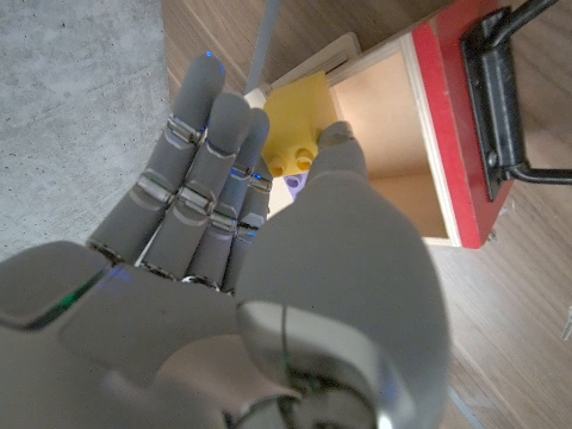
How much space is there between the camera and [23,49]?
12.47 inches

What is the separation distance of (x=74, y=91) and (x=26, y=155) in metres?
0.153

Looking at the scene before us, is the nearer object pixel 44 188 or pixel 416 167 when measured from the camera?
pixel 416 167

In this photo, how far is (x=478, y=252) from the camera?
0.268 metres

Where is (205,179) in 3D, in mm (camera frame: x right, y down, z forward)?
(-33, -13, 104)

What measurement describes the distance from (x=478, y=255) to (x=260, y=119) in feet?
0.814

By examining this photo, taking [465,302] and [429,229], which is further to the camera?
[465,302]

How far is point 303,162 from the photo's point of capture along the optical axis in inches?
5.37

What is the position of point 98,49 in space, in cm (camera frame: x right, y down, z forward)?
(-30.9, -25.2, 39.8)

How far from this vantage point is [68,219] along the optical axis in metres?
0.669

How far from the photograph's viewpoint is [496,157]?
16.3 centimetres

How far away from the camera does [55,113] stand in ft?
1.368

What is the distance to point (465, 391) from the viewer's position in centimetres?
38.6

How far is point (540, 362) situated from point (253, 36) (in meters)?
0.428

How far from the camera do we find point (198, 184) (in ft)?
0.336

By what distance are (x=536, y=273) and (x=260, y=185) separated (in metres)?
0.243

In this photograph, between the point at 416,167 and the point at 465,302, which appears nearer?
the point at 416,167

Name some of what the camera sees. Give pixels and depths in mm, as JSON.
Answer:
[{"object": "yellow lego", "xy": [296, 119], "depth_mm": 133}, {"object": "drawer", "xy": [393, 131], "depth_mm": 250}]
